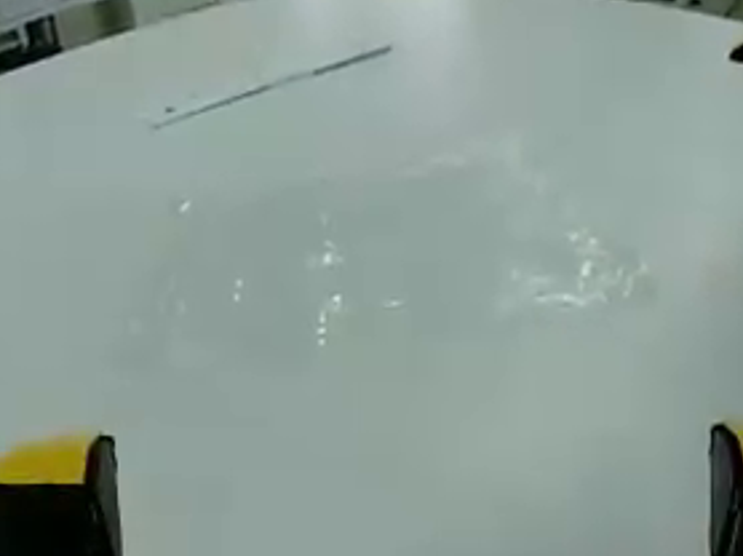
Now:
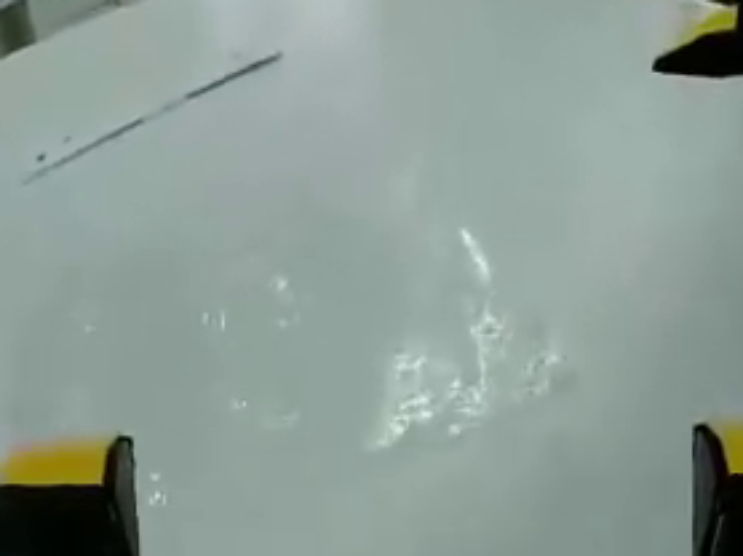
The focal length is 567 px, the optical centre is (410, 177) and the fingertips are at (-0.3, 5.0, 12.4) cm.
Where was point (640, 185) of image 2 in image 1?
[709, 165]
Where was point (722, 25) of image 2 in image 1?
out of view
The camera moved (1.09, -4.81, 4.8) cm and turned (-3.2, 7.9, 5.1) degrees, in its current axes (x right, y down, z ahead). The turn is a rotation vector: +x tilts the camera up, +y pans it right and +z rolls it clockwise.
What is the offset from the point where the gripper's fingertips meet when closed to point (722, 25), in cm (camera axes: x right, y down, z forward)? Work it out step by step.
Same point in image 1: out of view, so can't triangulate
Estimated depth ≈ 22.3 cm
Right of the camera ≈ 14.2 cm
Down from the camera ≈ -6.9 cm
From the fingertips = (right, down, depth) - fingertips = (14.2, -6.9, 22.3) - (-0.3, 5.0, 12.4) = (14.5, -11.9, 9.9) cm
Between the fingers? no
